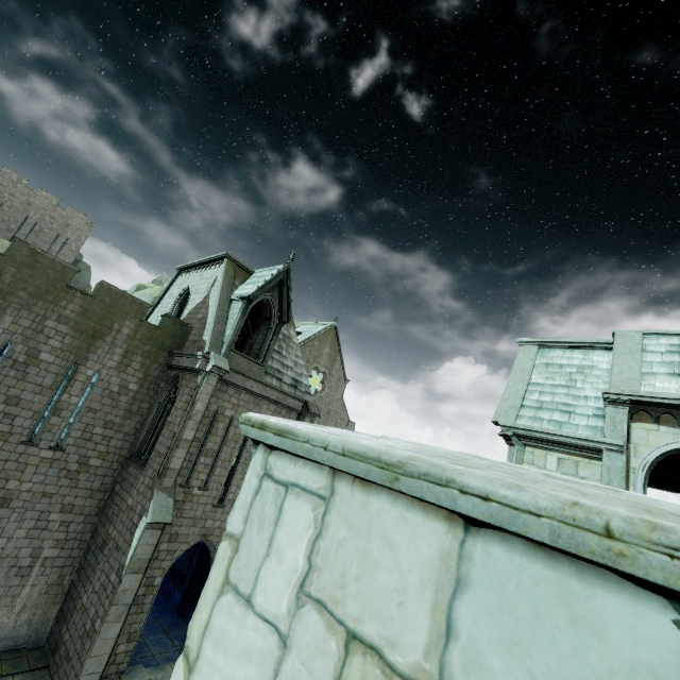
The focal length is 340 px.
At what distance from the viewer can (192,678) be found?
3.41 feet

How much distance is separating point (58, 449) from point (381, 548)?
18.7 meters

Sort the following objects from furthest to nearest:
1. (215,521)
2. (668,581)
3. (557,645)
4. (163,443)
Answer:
(215,521) > (163,443) > (557,645) > (668,581)

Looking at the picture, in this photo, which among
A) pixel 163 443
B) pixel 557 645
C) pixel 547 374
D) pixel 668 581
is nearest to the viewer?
pixel 668 581

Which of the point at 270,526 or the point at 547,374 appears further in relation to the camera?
the point at 547,374

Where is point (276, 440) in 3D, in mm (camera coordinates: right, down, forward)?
(-224, 356, 1205)

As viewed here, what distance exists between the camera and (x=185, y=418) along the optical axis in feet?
48.7

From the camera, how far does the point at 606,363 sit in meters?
13.1

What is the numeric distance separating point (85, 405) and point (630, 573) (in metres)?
19.0

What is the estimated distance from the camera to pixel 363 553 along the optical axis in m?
0.89

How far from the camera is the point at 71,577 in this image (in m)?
14.5

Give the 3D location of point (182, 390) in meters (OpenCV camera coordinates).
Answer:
(-7.38, 2.36, 15.90)

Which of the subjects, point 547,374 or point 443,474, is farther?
point 547,374

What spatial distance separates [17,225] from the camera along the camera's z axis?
3934 centimetres

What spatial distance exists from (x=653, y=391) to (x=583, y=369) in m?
3.07

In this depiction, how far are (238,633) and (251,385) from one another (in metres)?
17.1

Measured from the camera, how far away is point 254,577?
107cm

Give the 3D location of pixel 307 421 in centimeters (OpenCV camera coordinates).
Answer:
(-191, 479, 2003)

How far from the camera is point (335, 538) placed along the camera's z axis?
3.14ft

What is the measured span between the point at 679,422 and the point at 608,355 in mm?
3790

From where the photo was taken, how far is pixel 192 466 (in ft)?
51.4

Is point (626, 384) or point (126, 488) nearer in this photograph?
point (626, 384)

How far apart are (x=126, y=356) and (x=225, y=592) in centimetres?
1824
